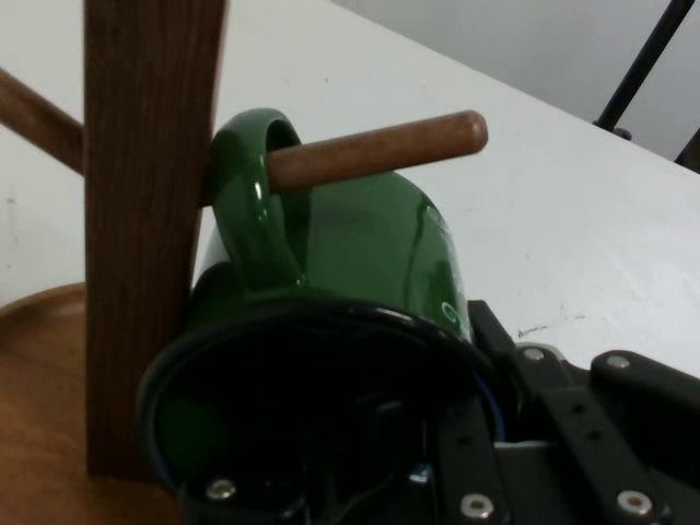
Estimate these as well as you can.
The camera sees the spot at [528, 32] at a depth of 0.887 meters.
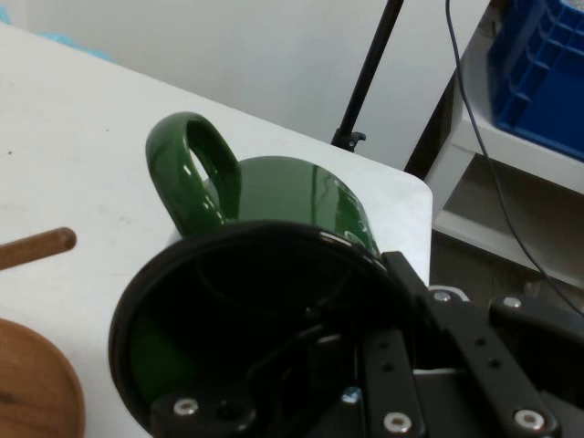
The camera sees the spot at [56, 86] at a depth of 0.562 meters.
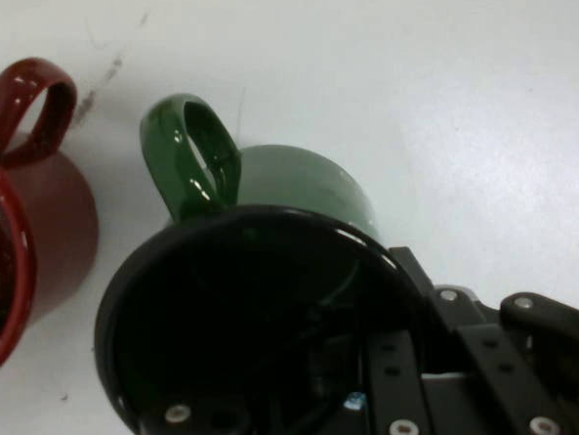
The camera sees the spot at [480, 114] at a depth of 0.278 meters.
